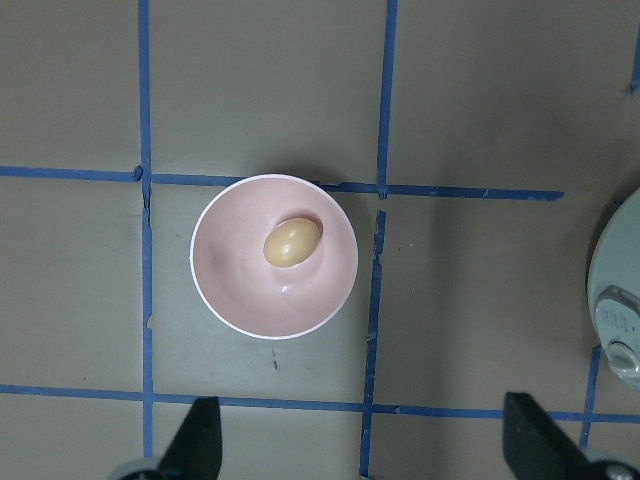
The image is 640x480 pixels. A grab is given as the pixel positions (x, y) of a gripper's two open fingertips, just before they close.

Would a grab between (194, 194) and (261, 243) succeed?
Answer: Yes

